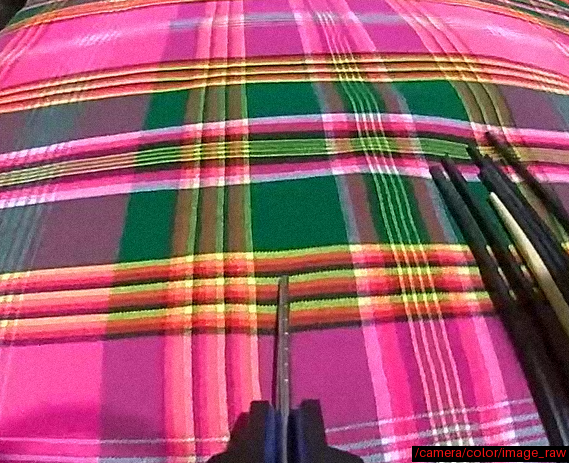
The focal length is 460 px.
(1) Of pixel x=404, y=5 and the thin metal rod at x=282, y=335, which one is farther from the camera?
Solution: pixel x=404, y=5
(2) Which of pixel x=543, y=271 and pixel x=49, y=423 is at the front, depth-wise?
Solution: pixel x=49, y=423
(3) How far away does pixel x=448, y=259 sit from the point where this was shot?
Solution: 6.2 inches
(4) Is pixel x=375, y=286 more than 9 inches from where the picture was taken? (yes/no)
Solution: no
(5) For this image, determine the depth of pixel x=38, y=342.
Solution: 5.1 inches
